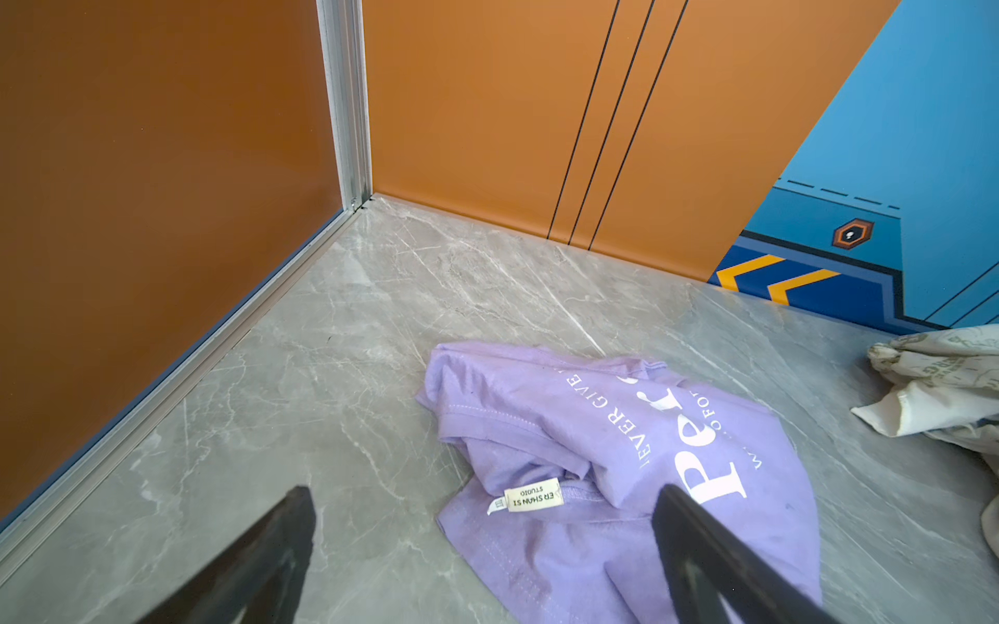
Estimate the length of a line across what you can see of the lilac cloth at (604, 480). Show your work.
Actual size ≈ 25.7 cm
Endpoints: (468, 483), (807, 478)
Apparent size = sqrt((807 - 468)^2 + (483 - 478)^2) = 339 px
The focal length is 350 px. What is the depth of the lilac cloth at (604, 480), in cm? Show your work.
Depth = focal length * actual size / apparent size = 350 * 25.7 / 339 = 26.5 cm
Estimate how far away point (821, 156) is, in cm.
45.0
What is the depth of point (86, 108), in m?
0.244
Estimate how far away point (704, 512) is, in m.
0.081
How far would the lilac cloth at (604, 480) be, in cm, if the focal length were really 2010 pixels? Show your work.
Depth = focal length * actual size / apparent size = 2010 * 25.7 / 339 = 152.4 cm
